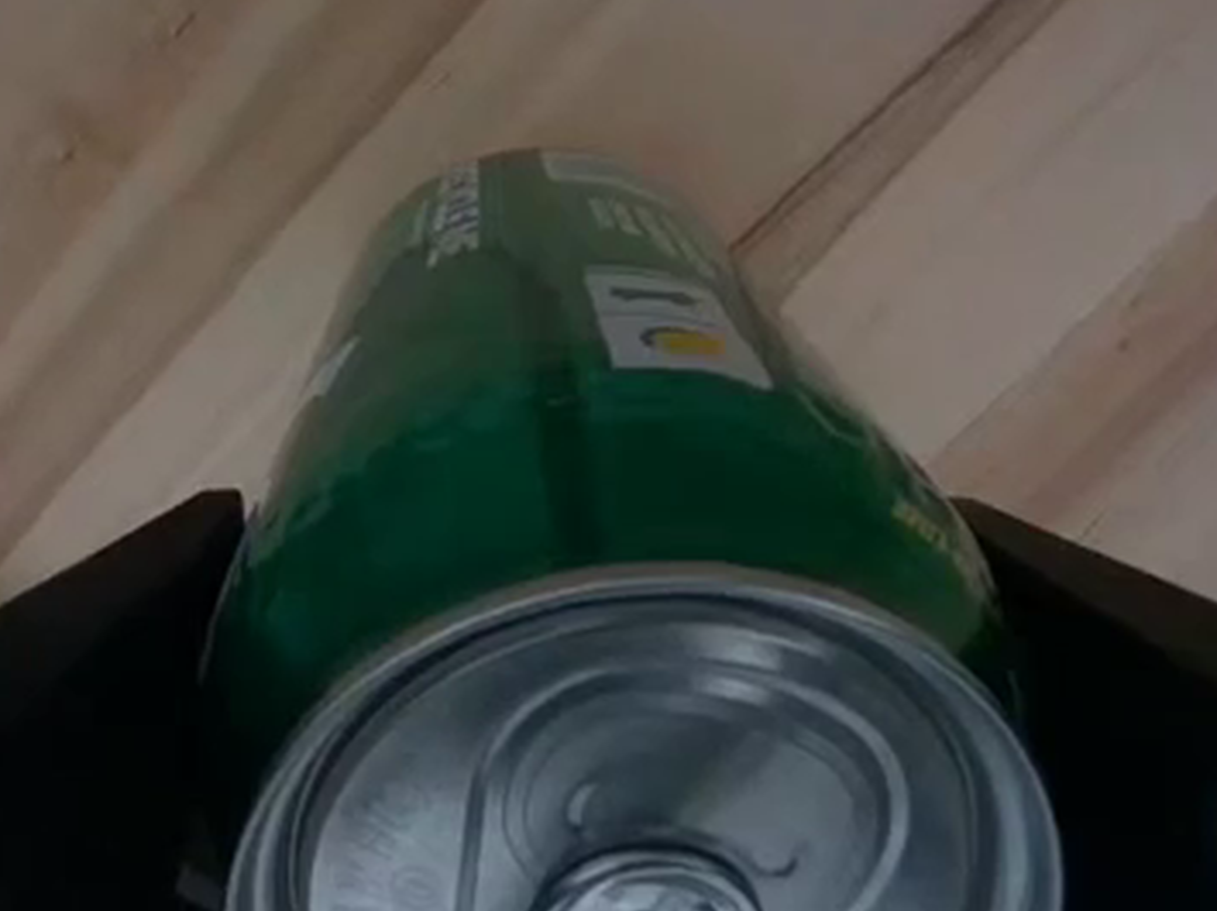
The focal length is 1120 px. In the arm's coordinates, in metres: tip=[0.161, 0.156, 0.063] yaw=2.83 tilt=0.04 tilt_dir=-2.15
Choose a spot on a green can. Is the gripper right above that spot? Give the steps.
Green can: pixel (593, 486)
Where the gripper would land: (615, 558)
Gap right in the image ≈ -0.004 m
Gap up in the image ≈ 0.020 m
Image right, in the arm's axes = (cos(yaw), sin(yaw)) = (cos(2.83), sin(2.83)) = (-0.952, 0.307)
Image up, in the arm's axes = (-sin(yaw), cos(yaw)) = (-0.307, -0.952)
Move = gap right × image right + gap up × image up = -0.004 × (-0.952, 0.307) + 0.020 × (-0.307, -0.952) = (-0.002, -0.020) m
New position = tip + move = (0.161, 0.156) + (-0.002, -0.020) = (0.159, 0.136) m
Length of the move = √((-0.002)² + (-0.020)²) = 0.02010 m
Lined up (within 0.02 m)? 0.02010 ≥ 0.02, so no
